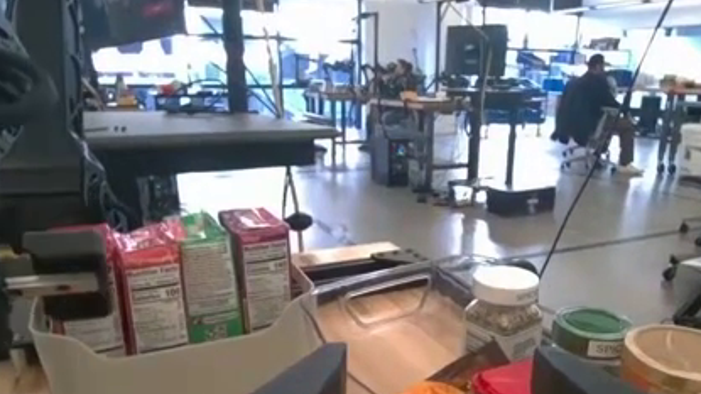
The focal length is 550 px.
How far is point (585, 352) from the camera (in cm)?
29.6
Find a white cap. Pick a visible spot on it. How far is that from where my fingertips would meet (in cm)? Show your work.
Where the fingertips would meet: at (452, 364), depth ≈ 10.9 cm
White cap: at (507, 284), depth ≈ 36.4 cm
Ahead = object depth - fingertip depth = 36.4 - 10.9 = 25.5 cm
Right of the fingertips ≈ 6.1 cm
Down from the fingertips ≈ -0.9 cm
Distance = √(ahead² + right² + down²) = √(25.5² + 6.1² + (-0.9)²) = 26.2 cm
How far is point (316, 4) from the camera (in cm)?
455.0
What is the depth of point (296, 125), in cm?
105.1
